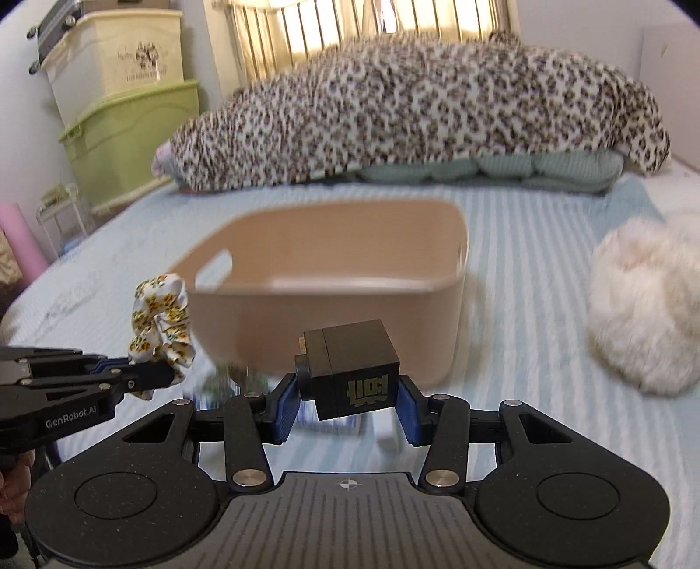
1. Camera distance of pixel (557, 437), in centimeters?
roughly 6.8 centimeters
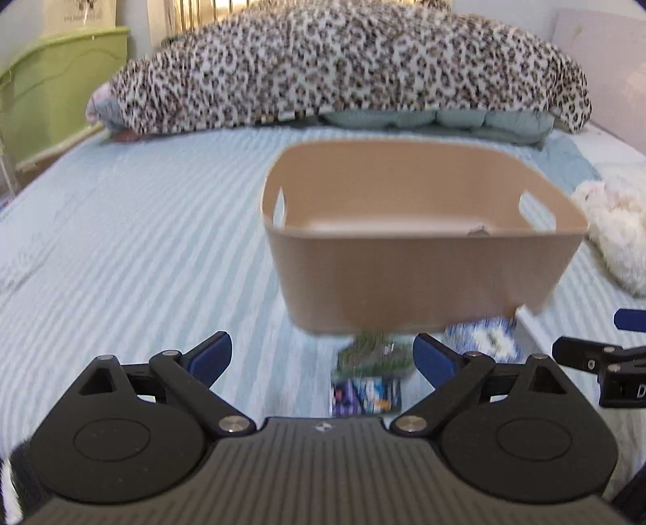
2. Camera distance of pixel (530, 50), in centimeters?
roughly 49.0 centimeters
